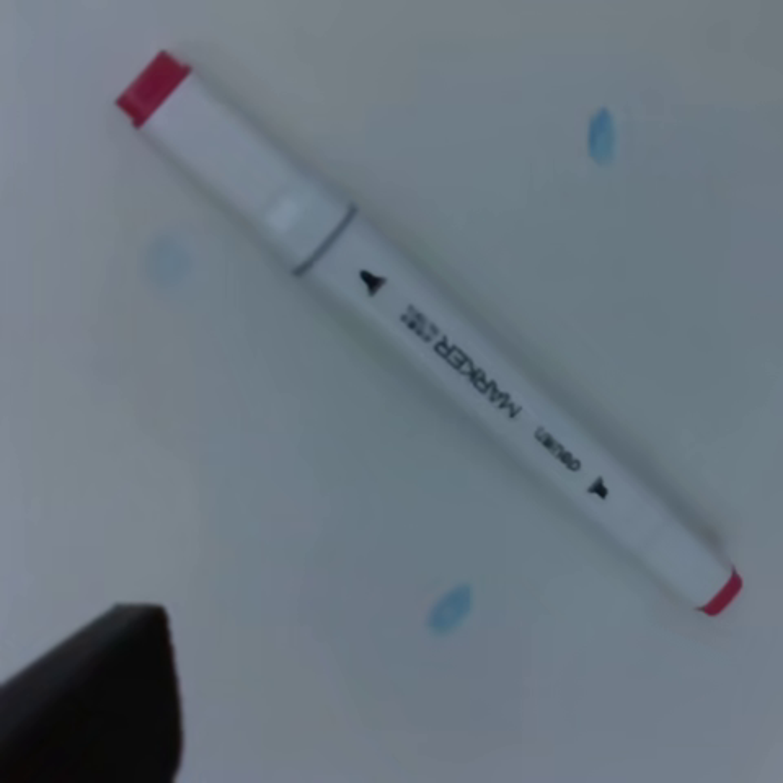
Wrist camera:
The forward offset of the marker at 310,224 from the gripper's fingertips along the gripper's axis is 7.6 cm.
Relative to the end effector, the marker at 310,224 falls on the left.
